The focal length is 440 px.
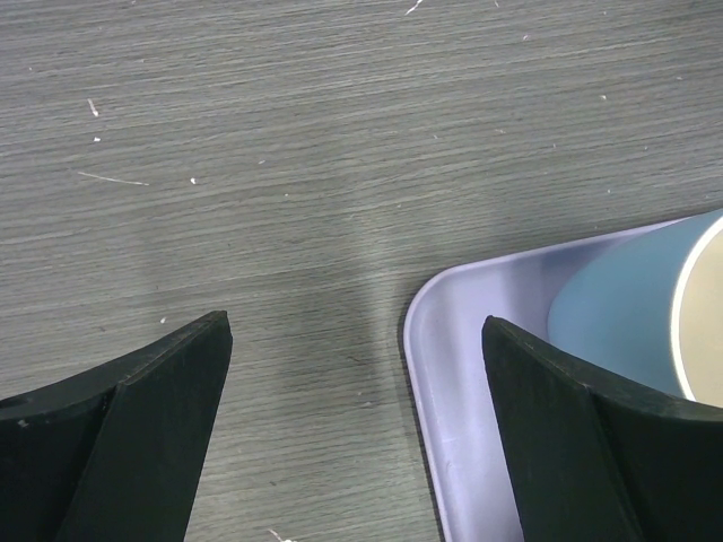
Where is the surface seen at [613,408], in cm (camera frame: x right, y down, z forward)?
(4.2, 2.3, 7.3)

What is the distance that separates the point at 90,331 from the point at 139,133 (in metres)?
0.10

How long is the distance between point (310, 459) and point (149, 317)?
10.6 cm

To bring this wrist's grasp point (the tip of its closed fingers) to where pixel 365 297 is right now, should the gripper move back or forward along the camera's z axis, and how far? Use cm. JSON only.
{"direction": "forward", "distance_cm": 7.4}

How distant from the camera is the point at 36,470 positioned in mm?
60

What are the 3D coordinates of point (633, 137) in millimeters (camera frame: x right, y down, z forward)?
(147, -73, 236)

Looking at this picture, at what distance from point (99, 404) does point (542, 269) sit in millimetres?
205

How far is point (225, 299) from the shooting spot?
0.22m

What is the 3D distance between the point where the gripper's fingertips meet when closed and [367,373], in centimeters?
7.7

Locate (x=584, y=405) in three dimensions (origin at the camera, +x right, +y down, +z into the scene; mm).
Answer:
(42, 25, 82)

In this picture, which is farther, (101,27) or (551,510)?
(101,27)

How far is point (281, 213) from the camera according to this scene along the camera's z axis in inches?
8.92

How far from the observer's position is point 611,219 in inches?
9.09

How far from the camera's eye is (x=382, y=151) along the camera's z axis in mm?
232

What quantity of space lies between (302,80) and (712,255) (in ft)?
0.72

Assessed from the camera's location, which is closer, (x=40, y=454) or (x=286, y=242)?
(x=40, y=454)

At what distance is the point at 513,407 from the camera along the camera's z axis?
0.391 ft

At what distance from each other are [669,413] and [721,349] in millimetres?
186

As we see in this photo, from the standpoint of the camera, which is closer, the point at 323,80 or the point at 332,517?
the point at 332,517

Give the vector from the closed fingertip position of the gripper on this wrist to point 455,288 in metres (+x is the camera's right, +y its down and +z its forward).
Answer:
(0.050, -0.009, 0.073)

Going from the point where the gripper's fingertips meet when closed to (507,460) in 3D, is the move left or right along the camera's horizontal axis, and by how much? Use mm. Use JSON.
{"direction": "right", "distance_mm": 44}

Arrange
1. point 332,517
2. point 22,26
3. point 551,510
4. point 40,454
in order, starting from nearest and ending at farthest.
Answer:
1. point 40,454
2. point 551,510
3. point 332,517
4. point 22,26

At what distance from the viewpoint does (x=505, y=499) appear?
212mm

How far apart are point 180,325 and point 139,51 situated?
149 millimetres

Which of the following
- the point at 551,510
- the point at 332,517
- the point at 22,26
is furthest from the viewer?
the point at 22,26

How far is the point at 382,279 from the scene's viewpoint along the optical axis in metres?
0.22

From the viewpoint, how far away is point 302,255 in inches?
8.84
